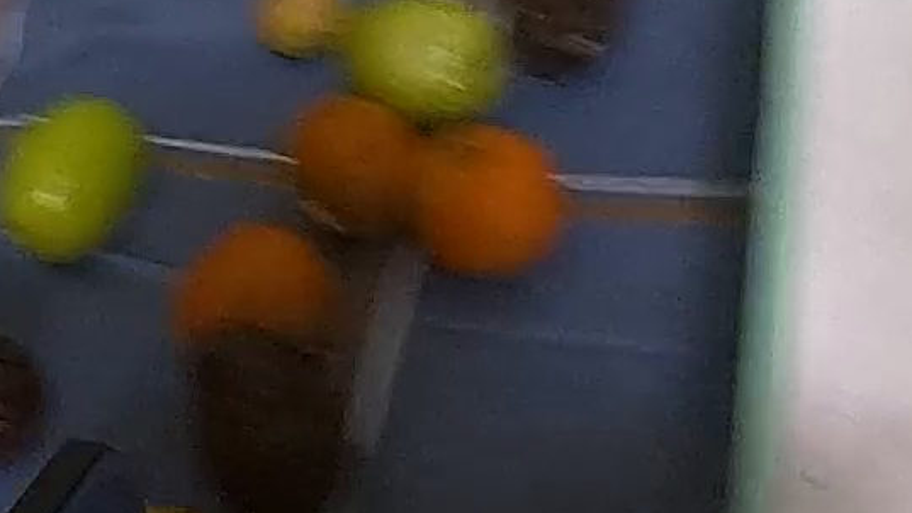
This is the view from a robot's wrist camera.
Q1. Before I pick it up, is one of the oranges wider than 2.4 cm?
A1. Yes.

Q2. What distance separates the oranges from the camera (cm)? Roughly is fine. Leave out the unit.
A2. 23

